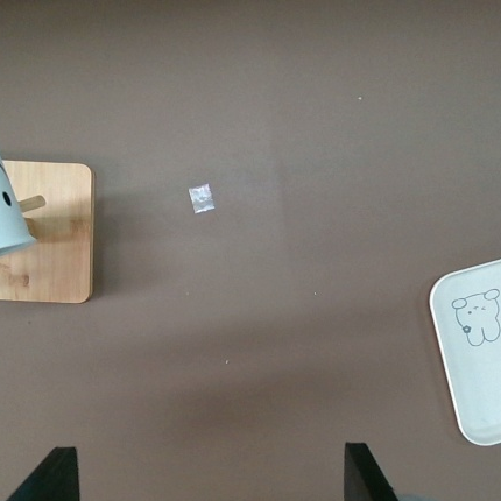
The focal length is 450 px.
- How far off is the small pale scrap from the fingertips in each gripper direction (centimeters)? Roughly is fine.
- 4 cm left, 13 cm up and 38 cm forward to get there.
